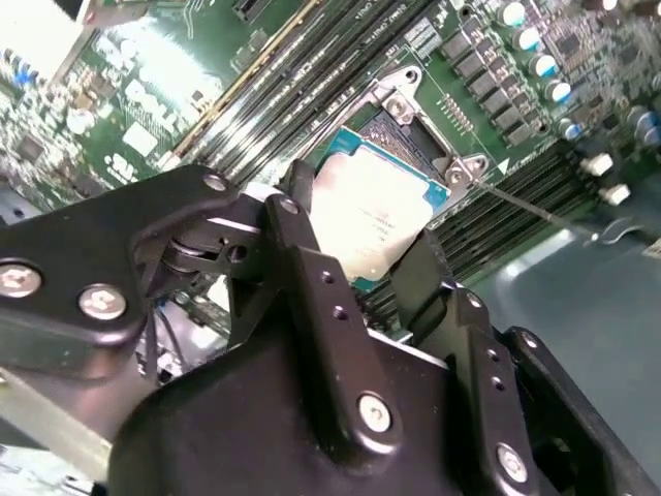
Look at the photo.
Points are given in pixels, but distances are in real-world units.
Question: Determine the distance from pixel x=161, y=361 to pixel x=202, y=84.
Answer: They're about 8.0 inches apart.

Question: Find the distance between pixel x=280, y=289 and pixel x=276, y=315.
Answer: Around 0.2 inches.

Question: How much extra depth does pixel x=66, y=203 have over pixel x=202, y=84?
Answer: That's about 1.3 inches.

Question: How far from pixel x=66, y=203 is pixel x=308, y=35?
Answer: About 6.1 inches.

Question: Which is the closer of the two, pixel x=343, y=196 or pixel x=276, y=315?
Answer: Pixel x=276, y=315 is nearer.

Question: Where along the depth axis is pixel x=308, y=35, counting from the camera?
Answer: 6.8 inches, roughly.

